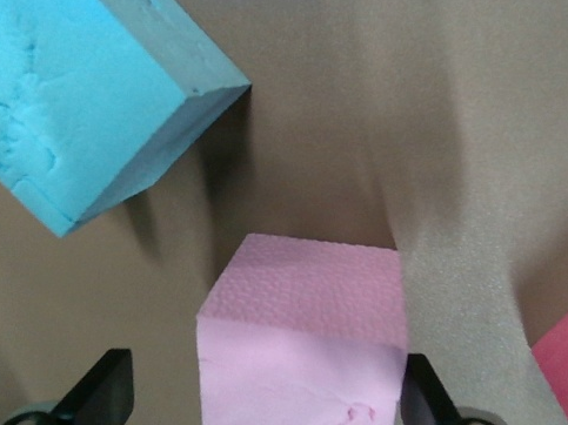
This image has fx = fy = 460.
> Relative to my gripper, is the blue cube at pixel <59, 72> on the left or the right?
left
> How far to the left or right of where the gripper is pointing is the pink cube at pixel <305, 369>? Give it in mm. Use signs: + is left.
-13
